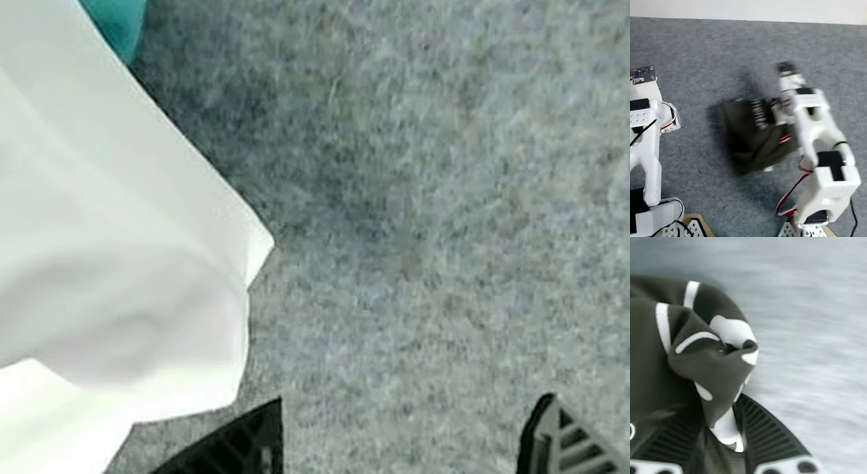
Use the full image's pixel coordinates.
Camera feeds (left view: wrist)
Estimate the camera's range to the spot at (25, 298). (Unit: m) 0.104 metres
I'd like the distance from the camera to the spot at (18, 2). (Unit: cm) 11.4 centimetres
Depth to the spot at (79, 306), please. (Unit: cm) 10.7 centimetres
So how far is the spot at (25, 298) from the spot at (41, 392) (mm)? 16 millimetres
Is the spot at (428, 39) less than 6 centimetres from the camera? no
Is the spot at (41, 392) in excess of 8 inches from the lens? no
